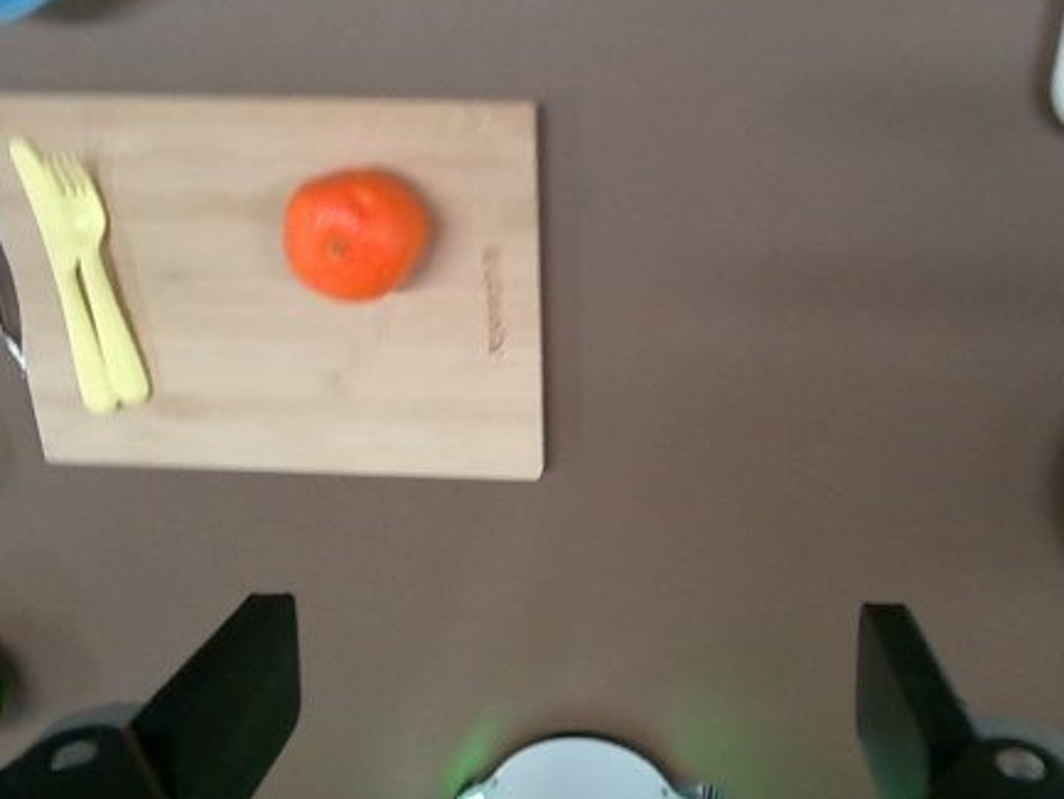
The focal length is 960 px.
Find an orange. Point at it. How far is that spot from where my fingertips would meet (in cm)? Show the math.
Where the fingertips would meet: pixel (579, 656), depth ≈ 16.4 cm
Orange: pixel (355, 224), depth ≈ 50.5 cm
Ahead = object depth - fingertip depth = 50.5 - 16.4 = 34.1 cm
Right of the fingertips ≈ -14.0 cm
Down from the fingertips ≈ -10.0 cm
Distance = sqrt(ahead^2 + right^2 + down^2) = sqrt(34.1^2 + (-14.0)^2 + (-10.0)^2) = 38.2 cm
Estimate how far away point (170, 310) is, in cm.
58.5
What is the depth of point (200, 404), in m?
0.607
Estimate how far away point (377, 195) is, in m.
0.512
